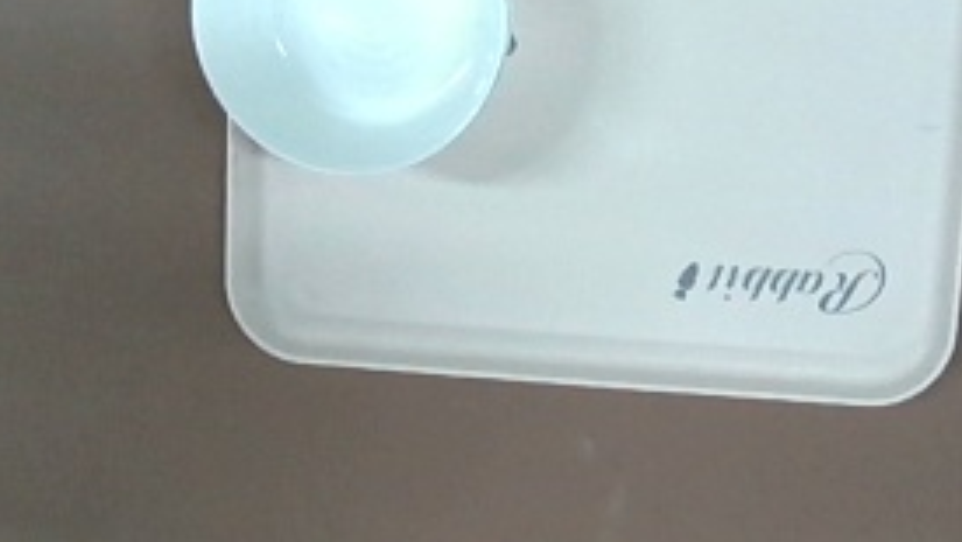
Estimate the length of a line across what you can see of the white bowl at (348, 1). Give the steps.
True size: about 11.7 cm
Edge pixels: (194, 13), (505, 13)
Apparent size = 505 - 194 = 311 px
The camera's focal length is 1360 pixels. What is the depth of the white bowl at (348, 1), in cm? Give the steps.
Distance = focal length * true size / apparent size = 1360 * 11.7 / 311 = 51.2 cm
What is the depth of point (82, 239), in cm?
58.9
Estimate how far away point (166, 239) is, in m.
0.59
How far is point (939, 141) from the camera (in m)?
0.55
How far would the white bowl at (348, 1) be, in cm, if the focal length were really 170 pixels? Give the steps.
Distance = focal length * true size / apparent size = 170 * 11.7 / 311 = 6.4 cm
